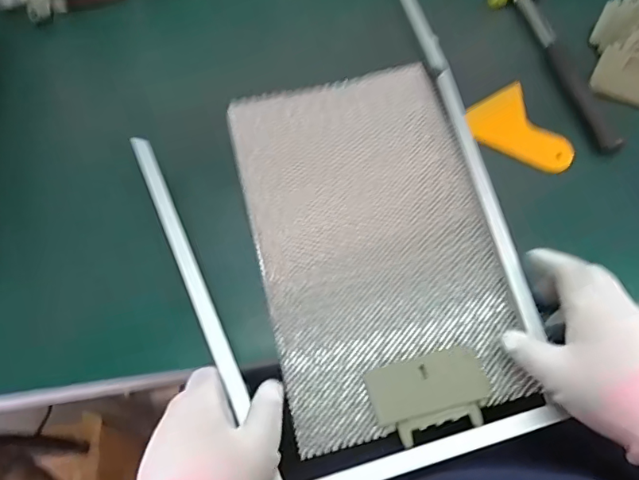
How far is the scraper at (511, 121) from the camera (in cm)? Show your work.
Edge pixels: (491, 94), (559, 173)
Real size ≈ 10.0 cm
Size in the image = √((559 − 491)² + (173 − 94)²) = 104 px
Focal length ≈ 500 px
Depth = focal length × real size ÷ size in the image = 500 × 10.0 ÷ 104 = 48.1 cm
